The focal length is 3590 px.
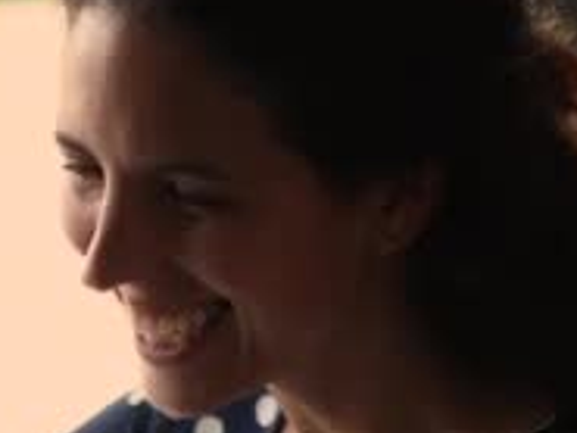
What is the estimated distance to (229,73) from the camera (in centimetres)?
182

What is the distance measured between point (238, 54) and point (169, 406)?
18cm

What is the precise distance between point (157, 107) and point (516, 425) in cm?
27

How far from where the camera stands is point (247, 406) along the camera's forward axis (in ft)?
6.86

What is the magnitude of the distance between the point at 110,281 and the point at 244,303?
0.08 meters

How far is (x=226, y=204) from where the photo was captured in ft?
5.95

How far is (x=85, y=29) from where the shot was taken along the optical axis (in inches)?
72.8

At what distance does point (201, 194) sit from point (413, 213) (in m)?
0.14

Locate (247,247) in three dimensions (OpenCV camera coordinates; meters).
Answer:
(-0.02, 0.02, 1.82)

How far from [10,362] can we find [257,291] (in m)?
3.99

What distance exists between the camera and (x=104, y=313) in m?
4.27

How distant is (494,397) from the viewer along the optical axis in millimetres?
1922

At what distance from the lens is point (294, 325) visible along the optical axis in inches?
73.1

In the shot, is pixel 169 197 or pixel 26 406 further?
pixel 26 406

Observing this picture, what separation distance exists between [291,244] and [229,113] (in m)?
0.08

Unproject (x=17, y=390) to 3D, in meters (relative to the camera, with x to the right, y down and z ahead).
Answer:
(-0.47, 0.30, 6.17)

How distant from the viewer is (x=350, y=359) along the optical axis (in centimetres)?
190

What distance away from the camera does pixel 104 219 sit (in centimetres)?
180

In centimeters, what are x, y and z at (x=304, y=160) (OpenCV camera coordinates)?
(1, -3, 184)
